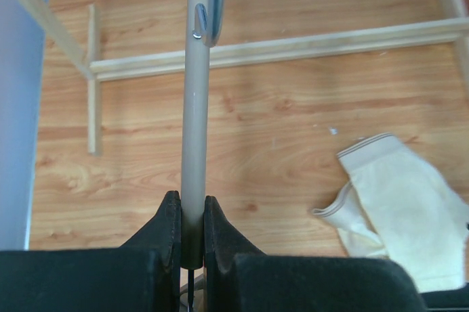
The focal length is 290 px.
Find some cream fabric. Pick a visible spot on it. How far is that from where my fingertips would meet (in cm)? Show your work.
Where the fingertips would meet: pixel (196, 202), depth ≈ 14.9 cm
Cream fabric: pixel (419, 214), depth ≈ 37.1 cm
Ahead = object depth − fingertip depth = 37.1 − 14.9 = 22.2 cm
Right of the fingertips ≈ 28.5 cm
Down from the fingertips ≈ 4.5 cm
Straight-line distance = √(ahead² + right² + down²) = √(22.2² + 28.5² + 4.5²) = 36.4 cm
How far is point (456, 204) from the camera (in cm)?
36.7
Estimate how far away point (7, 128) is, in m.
0.455
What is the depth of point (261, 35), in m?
0.494
